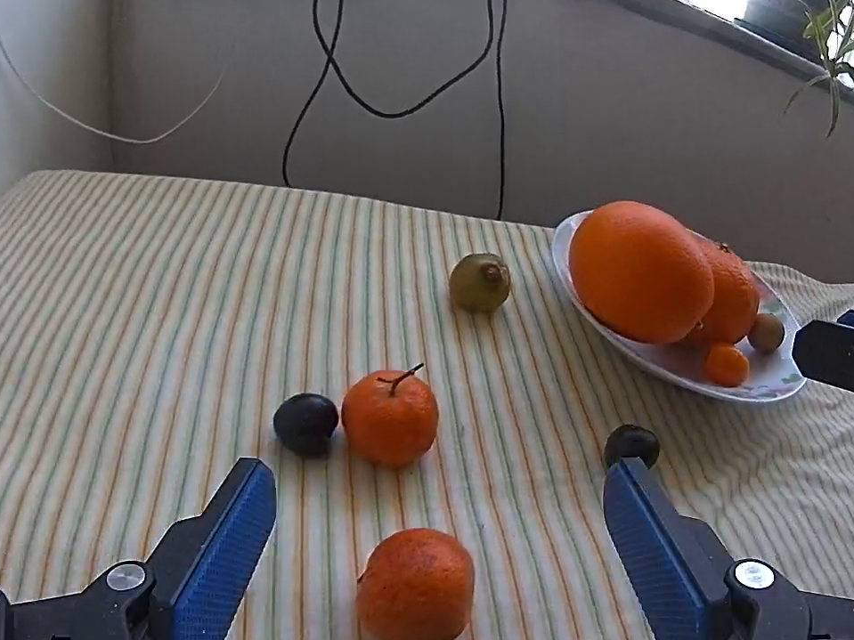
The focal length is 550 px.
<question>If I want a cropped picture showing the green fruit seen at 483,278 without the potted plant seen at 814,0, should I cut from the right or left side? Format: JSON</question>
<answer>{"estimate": "right"}</answer>
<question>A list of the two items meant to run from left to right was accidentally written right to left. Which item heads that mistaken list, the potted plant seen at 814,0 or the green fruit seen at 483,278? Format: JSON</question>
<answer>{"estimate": "the potted plant"}</answer>
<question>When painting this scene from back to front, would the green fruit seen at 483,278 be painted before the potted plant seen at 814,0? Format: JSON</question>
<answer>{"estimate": "no"}</answer>
